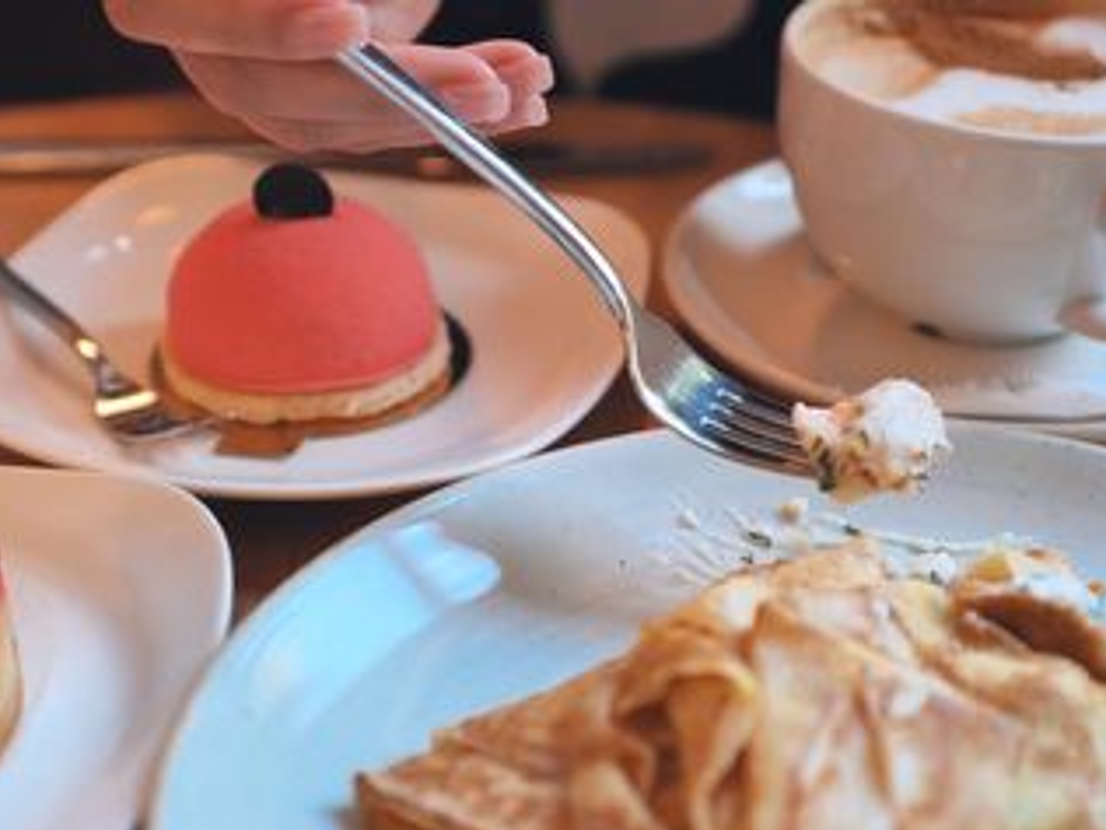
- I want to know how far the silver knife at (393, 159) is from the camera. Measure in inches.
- I'd say 29.7 in.
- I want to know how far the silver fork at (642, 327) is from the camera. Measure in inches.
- I'd say 23.9 in.
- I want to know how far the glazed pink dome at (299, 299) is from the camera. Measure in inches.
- I'd say 25.0 in.
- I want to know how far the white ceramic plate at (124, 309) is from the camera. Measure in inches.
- I'd say 26.8 in.
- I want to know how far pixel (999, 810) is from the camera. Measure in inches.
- I'd say 19.2 in.
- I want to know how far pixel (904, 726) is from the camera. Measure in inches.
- I'd say 19.5 in.
